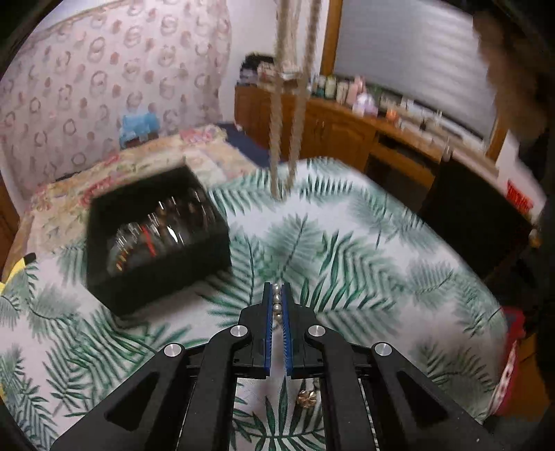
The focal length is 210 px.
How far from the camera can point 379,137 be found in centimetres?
100.7

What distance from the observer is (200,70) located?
4.549 ft

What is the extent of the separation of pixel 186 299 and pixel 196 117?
2.02 m

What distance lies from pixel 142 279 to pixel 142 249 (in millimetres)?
74

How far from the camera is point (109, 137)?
1.27 m

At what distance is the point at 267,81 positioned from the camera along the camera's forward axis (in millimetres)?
1413

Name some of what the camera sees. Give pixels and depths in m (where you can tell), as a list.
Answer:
- gold charm (306, 397): 0.124 m
- leaf-print cloth (347, 264): 0.221 m
- blurred beaded strand (299, 117)
- black jewelry box (156, 239): 0.197 m

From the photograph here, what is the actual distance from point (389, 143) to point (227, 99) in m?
1.60

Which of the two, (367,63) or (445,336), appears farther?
(367,63)

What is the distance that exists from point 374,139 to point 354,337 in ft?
3.81

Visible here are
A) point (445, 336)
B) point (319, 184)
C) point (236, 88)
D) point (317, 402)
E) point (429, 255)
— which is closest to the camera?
point (317, 402)

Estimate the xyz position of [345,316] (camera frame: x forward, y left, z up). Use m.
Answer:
(0.178, -0.062, -0.074)

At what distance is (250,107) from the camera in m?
1.70

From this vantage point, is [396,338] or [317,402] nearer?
[317,402]

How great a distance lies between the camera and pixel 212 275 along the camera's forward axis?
193mm

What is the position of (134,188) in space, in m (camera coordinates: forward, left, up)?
(0.199, 0.163, 0.054)

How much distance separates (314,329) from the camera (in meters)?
0.08

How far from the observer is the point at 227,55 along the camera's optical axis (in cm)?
142.4
